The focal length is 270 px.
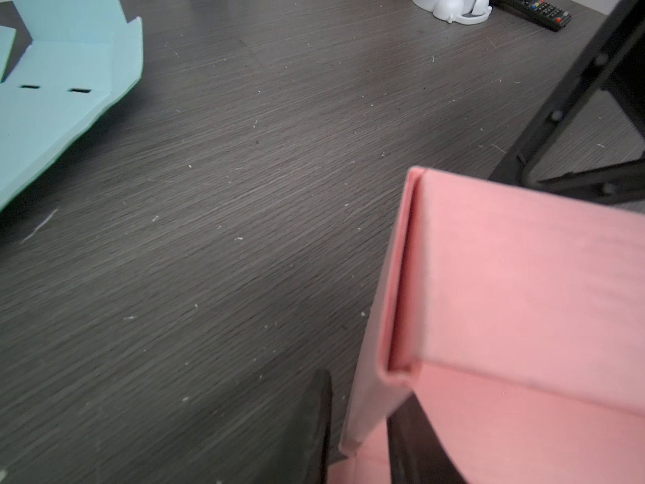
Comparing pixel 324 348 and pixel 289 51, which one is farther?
pixel 289 51

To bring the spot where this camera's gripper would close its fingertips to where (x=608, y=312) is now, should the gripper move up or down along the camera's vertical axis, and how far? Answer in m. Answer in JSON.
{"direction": "up", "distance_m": 0.031}

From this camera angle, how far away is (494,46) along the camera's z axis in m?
0.296

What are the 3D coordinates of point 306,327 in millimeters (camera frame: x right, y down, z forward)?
(-7, 40, 139)

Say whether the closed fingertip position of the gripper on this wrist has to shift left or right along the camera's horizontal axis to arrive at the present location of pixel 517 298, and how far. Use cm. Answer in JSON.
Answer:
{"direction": "right", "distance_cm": 3.7}

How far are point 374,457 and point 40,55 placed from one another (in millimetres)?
360

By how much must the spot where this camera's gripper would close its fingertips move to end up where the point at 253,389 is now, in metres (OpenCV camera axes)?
(-0.041, 0.013, 0.030)

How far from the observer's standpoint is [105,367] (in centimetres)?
13.3

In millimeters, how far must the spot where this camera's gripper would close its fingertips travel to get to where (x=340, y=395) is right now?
32

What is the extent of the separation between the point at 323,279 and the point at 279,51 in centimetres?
24.4

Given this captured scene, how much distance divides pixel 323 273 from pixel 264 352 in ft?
0.154

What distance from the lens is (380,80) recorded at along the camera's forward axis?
9.95 inches

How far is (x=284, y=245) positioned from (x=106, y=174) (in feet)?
0.420

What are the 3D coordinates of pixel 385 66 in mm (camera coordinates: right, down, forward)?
(65, -168, 266)

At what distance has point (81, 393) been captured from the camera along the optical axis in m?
0.128

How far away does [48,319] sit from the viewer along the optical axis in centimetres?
14.5

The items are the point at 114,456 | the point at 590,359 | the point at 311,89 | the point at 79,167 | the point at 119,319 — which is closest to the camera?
the point at 590,359

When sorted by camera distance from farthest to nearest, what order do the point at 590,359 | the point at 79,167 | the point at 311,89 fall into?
the point at 311,89
the point at 79,167
the point at 590,359

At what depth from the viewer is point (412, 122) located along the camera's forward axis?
220mm

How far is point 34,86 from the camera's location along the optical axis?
22.5 cm

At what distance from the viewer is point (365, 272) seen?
15.3cm

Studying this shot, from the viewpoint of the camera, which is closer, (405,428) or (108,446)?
(405,428)

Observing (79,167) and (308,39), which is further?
(308,39)

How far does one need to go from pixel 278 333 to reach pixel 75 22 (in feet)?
0.963

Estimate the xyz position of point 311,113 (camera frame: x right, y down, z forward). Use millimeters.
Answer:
(-8, -101, 226)

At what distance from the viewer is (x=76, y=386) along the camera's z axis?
5.13 inches

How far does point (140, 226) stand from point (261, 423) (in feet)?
0.407
